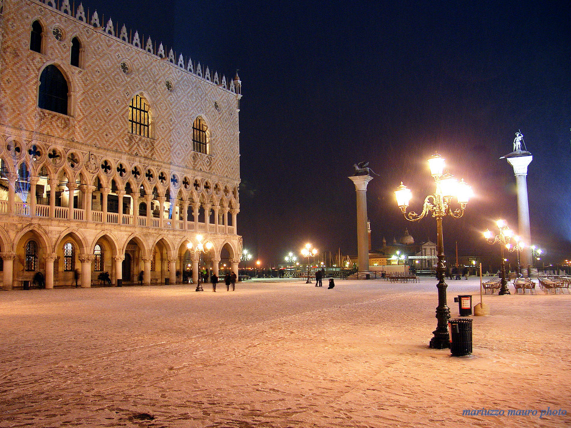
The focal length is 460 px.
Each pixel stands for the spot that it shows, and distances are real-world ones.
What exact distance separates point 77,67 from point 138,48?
563cm

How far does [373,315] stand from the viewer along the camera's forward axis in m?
12.2

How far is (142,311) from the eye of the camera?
44.2ft

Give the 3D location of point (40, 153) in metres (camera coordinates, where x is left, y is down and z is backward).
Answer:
(14.26, -3.52, -26.63)

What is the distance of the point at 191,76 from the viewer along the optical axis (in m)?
37.8

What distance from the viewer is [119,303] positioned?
16.4 m

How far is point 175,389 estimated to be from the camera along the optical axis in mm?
5003

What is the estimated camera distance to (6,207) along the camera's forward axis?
25.1 metres

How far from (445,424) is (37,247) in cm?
2975

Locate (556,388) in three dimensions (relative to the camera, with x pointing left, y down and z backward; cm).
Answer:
(-296, 190, -495)

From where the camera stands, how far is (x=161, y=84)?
35151mm

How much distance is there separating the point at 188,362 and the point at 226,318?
517 centimetres

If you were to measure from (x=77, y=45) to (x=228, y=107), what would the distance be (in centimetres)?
1404

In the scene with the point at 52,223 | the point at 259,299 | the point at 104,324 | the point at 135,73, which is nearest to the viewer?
the point at 104,324

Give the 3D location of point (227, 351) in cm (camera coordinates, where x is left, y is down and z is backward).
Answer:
(91, 216, -714)

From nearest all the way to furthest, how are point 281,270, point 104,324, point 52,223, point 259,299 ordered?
point 104,324
point 259,299
point 52,223
point 281,270

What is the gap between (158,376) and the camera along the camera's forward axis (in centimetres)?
561

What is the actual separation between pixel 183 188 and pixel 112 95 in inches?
336

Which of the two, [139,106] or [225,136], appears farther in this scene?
[225,136]

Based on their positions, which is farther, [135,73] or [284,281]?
[284,281]

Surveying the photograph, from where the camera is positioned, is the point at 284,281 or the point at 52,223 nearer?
the point at 52,223

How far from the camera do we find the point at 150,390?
196 inches

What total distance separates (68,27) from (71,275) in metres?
15.8
